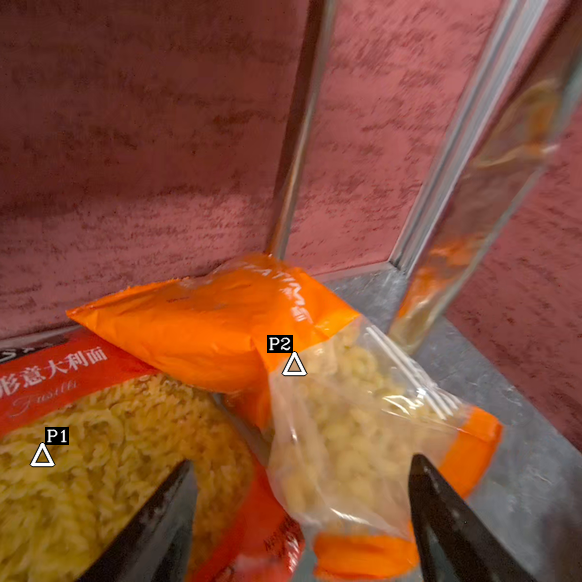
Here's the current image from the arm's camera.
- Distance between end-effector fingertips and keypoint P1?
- 14.4 cm
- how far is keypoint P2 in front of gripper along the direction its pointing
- 10.7 cm
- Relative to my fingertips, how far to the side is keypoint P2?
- left 0.3 cm
